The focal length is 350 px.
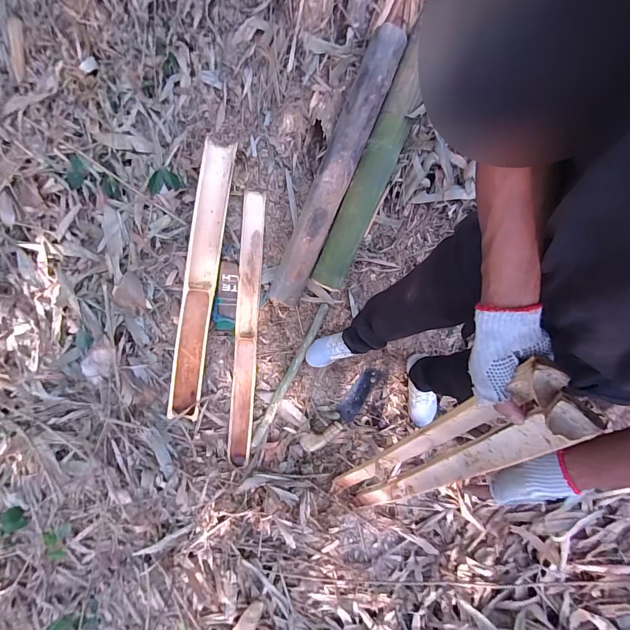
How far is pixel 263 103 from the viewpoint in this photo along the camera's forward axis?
120.4cm

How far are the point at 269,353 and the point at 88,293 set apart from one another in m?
0.73

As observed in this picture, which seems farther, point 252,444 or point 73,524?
point 73,524

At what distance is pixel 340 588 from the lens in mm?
1138

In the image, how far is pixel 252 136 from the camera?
1230mm

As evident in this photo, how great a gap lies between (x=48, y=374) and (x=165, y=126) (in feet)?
3.23

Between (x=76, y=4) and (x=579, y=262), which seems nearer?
(x=579, y=262)

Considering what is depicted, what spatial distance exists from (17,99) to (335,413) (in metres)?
1.61

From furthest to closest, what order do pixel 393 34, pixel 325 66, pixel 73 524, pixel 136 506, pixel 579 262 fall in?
1. pixel 73 524
2. pixel 136 506
3. pixel 325 66
4. pixel 393 34
5. pixel 579 262

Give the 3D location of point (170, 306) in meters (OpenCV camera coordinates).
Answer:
(-0.534, -0.031, 1.276)

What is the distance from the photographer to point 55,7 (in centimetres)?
125.8

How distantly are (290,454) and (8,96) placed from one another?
1.64 m

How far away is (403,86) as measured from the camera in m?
1.04

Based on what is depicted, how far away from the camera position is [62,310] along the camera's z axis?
51.85 inches

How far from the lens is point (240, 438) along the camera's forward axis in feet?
4.14

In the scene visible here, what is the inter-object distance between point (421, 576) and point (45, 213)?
1846 millimetres

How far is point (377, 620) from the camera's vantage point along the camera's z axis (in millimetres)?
1126

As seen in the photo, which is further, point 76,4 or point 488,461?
point 76,4

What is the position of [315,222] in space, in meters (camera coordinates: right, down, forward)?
(0.001, -0.300, 1.118)

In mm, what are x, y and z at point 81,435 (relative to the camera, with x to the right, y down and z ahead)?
(-860, 442, 1272)

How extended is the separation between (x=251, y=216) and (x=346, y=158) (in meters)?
0.39

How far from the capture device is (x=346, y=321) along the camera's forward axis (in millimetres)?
1266

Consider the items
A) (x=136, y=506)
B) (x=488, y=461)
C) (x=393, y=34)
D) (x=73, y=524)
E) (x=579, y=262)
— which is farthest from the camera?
(x=73, y=524)
